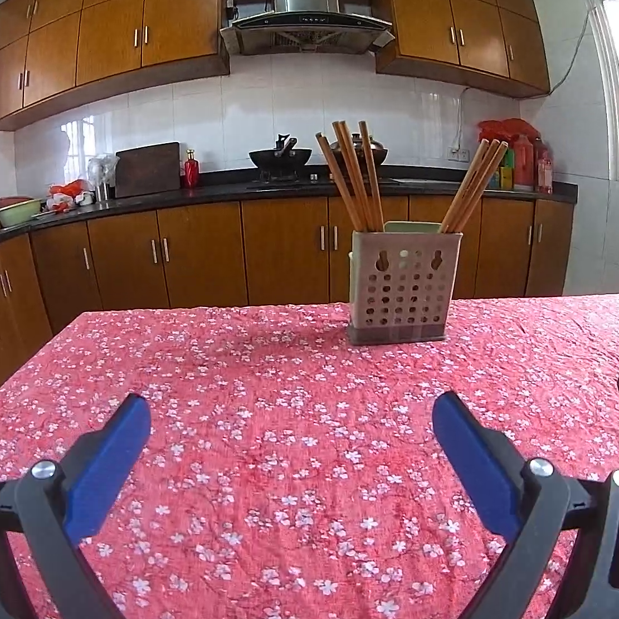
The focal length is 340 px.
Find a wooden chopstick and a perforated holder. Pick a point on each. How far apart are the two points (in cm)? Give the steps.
Wooden chopstick: pixel (379, 214), depth ≈ 34.9 cm
Perforated holder: pixel (404, 267), depth ≈ 38.1 cm
Gap in the image plane ≈ 6.5 cm
Depth gap = 38.1 - 34.9 = 3.2 cm
Distance = √(gap in the image plane² + depth gap²) = √(6.5² + 3.2²) = 7.2 cm
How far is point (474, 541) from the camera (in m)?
0.16
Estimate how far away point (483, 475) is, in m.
0.07
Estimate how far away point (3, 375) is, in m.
1.11
